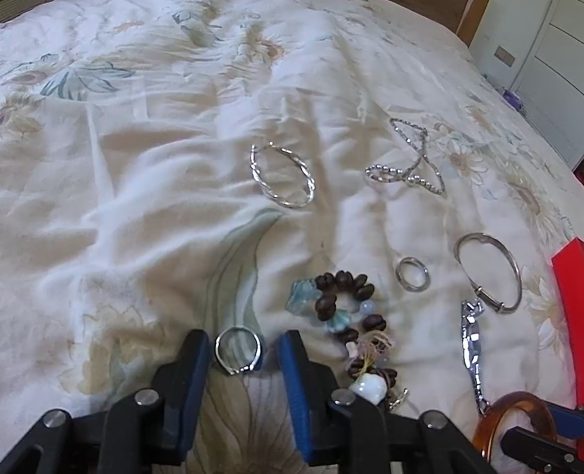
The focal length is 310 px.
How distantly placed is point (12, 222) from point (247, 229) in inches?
4.28

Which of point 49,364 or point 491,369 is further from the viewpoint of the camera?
point 491,369

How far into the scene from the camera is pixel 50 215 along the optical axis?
10.6 cm

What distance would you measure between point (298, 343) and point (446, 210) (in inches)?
6.76

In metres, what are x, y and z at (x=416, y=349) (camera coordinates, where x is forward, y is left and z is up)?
(0.140, -0.064, -0.055)

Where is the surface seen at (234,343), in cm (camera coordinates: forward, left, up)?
(10.7, 2.1, -3.9)

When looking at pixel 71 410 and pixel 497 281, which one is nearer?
pixel 71 410

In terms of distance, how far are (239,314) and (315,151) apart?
0.117m

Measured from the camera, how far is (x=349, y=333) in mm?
130

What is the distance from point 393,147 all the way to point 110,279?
0.224m

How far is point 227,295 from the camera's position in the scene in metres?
0.115

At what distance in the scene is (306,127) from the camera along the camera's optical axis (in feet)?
0.637

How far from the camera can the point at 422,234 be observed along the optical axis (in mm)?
188

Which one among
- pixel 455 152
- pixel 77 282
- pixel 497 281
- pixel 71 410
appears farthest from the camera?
pixel 455 152

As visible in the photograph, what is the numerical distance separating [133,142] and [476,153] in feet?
1.072

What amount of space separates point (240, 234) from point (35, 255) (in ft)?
0.291

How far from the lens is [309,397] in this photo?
7.9cm

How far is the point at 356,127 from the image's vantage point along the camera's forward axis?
0.220m

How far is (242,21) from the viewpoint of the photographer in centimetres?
39.6

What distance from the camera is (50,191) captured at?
11.4cm

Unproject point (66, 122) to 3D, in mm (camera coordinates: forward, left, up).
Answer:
(140, 131, 73)

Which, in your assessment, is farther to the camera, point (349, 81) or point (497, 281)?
point (349, 81)

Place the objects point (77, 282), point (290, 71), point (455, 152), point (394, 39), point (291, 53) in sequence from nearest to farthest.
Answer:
point (77, 282) < point (290, 71) < point (455, 152) < point (291, 53) < point (394, 39)
